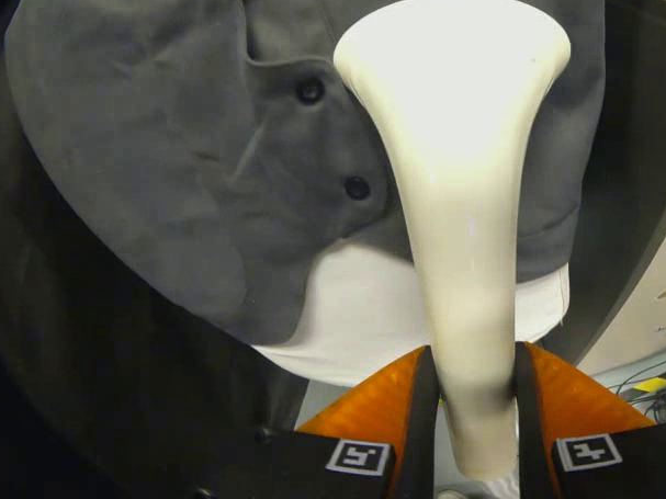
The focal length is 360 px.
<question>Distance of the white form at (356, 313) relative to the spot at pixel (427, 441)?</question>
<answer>21.7 cm</answer>
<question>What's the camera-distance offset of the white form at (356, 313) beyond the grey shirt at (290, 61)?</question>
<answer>14.0 cm</answer>
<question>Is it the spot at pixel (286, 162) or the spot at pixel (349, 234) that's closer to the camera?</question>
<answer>the spot at pixel (286, 162)</answer>
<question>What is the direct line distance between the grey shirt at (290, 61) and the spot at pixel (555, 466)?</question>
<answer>21.1 cm</answer>
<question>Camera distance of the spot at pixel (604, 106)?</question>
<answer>17.0 cm</answer>
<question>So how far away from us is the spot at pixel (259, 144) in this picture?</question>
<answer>20.5 cm</answer>
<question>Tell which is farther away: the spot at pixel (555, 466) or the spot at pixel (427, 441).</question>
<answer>the spot at pixel (427, 441)</answer>
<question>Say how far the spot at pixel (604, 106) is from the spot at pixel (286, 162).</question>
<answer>21.4 cm</answer>
